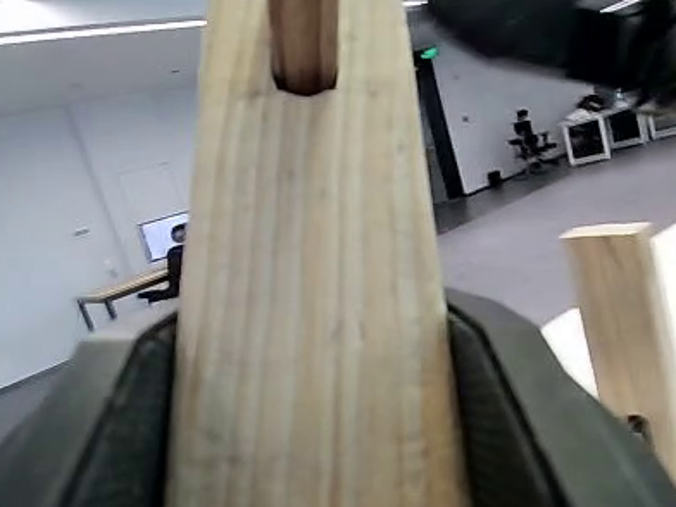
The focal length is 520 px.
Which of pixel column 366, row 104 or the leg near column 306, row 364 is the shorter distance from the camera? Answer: leg near column 306, row 364
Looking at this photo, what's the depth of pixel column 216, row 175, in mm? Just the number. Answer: 91
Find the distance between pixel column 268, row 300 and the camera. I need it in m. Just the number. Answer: 0.080
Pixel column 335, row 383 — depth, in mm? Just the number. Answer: 76
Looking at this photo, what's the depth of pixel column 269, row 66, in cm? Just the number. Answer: 10.1
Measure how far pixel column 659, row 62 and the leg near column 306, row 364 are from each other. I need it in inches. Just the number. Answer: 8.0
